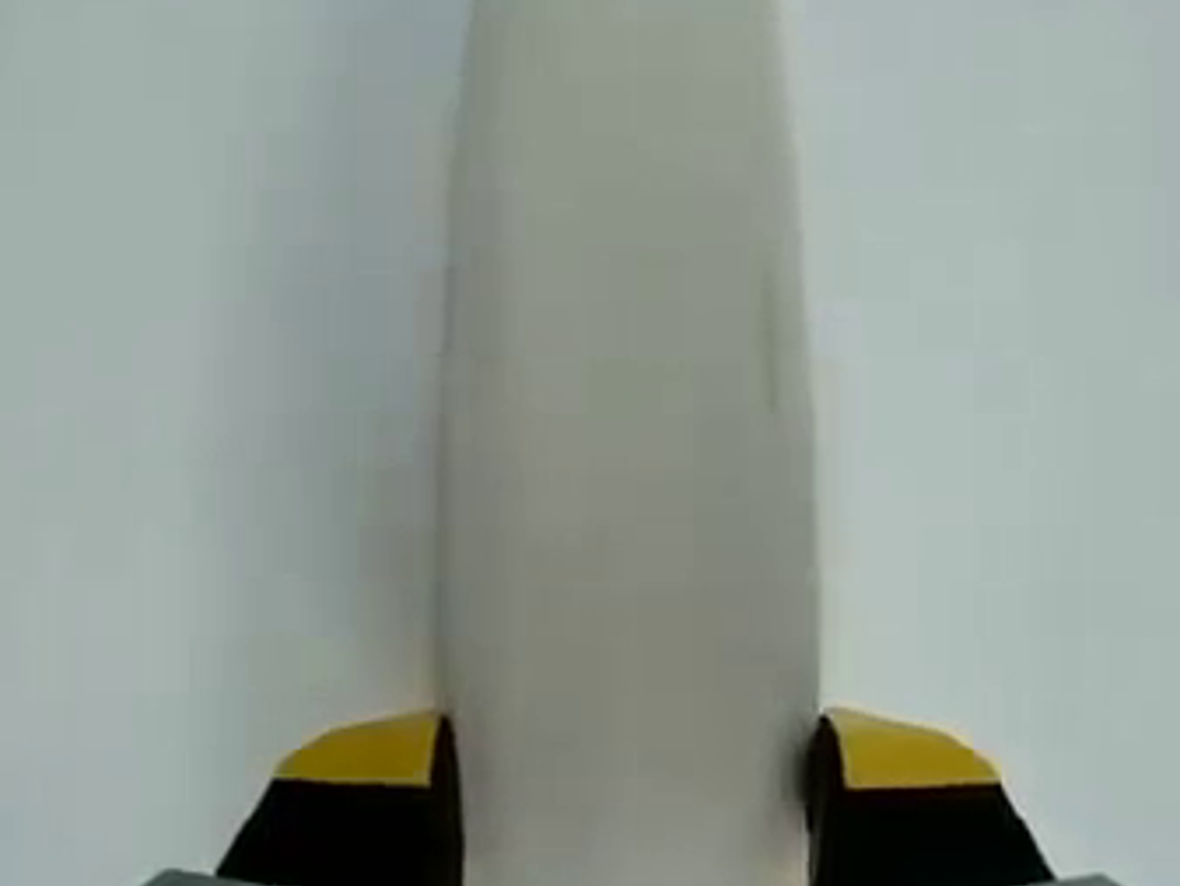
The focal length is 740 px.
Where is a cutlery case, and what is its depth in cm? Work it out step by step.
Location: (625, 344)
Edge pixels: (442, 450), (814, 450)
Size in pixels = 814 - 442 = 372 px
Actual size ≈ 6.2 cm
Distance = focal length * actual size / size in pixels = 740 * 6.2 / 372 = 12.3 cm
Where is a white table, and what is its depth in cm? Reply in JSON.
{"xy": [162, 274], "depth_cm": 12.8}
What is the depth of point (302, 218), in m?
0.133
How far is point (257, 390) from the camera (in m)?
0.127
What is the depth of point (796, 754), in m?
0.105
